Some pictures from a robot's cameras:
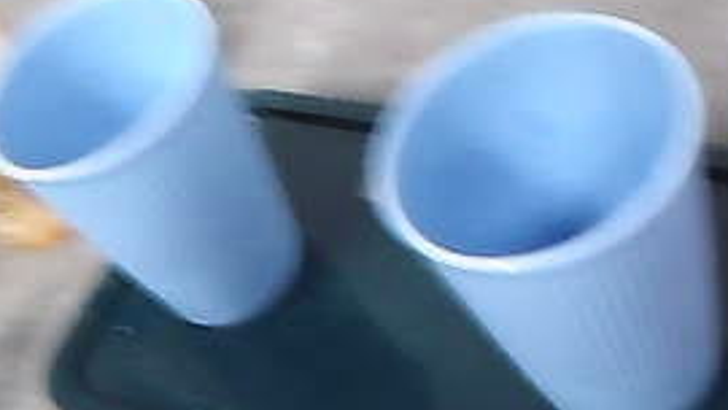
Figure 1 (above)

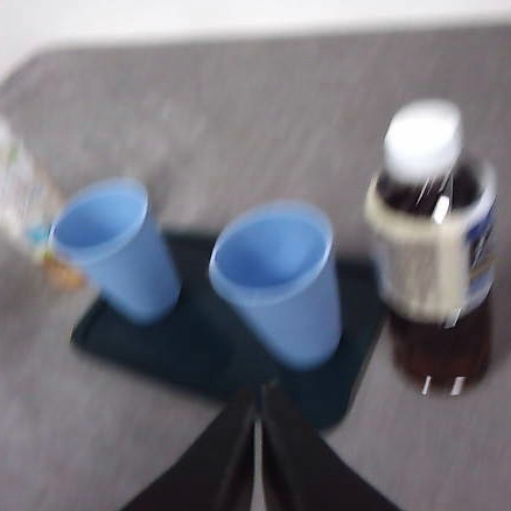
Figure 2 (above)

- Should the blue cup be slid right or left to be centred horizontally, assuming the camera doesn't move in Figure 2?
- Right.
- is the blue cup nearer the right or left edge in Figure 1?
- Right.
